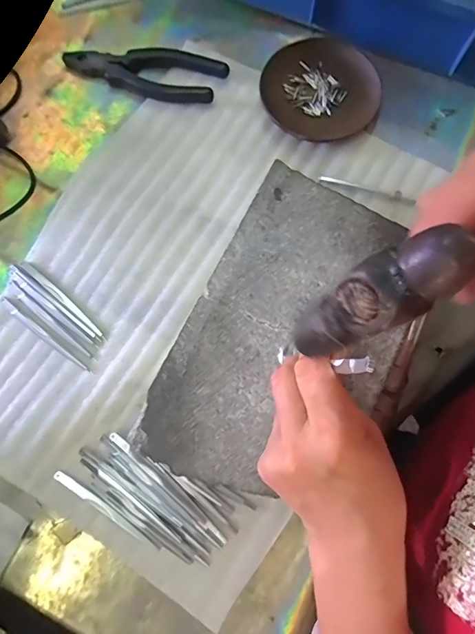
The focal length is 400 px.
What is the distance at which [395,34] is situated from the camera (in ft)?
1.233

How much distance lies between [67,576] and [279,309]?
0.888ft

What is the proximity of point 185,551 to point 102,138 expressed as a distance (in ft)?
1.253

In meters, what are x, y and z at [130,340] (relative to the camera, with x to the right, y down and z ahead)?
(-0.094, 0.021, 0.350)

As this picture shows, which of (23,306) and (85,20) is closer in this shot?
(23,306)

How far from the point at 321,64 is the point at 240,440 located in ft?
1.229

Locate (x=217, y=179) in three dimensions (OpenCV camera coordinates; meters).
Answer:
(-0.020, -0.134, 0.387)

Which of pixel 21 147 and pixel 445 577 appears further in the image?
pixel 21 147

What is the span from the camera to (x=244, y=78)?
1.323ft

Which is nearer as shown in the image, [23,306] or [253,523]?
[253,523]

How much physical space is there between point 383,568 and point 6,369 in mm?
323

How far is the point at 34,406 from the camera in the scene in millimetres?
337

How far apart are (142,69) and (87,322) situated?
10.23 inches

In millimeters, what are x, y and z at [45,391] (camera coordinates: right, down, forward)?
(-165, 64, 341)

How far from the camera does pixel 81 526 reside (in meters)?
0.323

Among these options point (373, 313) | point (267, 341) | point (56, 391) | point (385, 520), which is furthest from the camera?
point (56, 391)

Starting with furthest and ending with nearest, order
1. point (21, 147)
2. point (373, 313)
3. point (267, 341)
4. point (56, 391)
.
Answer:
point (21, 147)
point (56, 391)
point (267, 341)
point (373, 313)

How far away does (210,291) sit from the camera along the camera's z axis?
0.996 feet

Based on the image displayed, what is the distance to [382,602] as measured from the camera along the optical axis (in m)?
0.217

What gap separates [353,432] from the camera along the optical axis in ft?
0.649

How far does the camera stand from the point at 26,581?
0.316 m

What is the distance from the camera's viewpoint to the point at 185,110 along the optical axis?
0.399 metres

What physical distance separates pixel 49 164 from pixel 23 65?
12.4 centimetres
